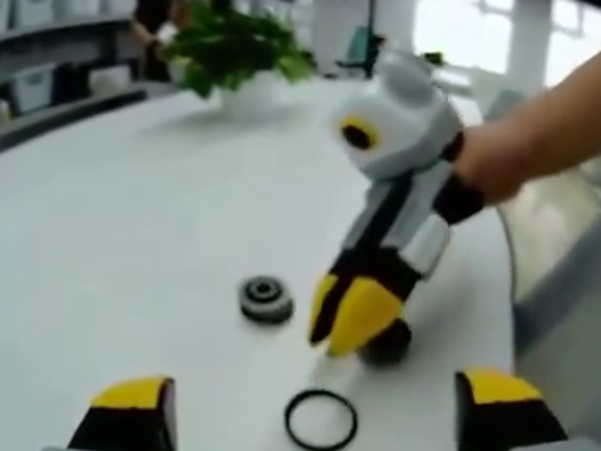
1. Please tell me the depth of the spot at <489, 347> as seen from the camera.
approx. 224 mm
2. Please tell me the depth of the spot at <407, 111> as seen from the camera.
approx. 185 mm
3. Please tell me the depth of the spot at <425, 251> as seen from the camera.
approx. 173 mm
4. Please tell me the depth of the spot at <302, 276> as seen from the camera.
approx. 301 mm
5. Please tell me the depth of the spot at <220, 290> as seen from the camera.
approx. 281 mm
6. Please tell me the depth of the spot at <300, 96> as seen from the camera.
approx. 1115 mm
